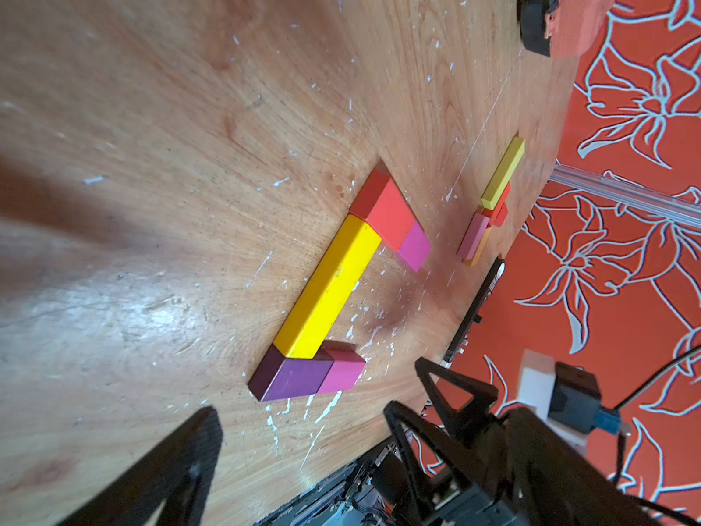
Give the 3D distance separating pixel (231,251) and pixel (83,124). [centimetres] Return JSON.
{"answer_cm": 6.4}
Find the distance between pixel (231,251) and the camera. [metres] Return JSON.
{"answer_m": 0.134}
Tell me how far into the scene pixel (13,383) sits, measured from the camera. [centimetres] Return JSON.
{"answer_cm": 9.7}
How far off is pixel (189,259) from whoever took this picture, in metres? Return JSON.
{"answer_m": 0.122}
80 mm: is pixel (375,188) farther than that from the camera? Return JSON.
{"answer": true}
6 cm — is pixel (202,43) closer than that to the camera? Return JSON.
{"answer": false}
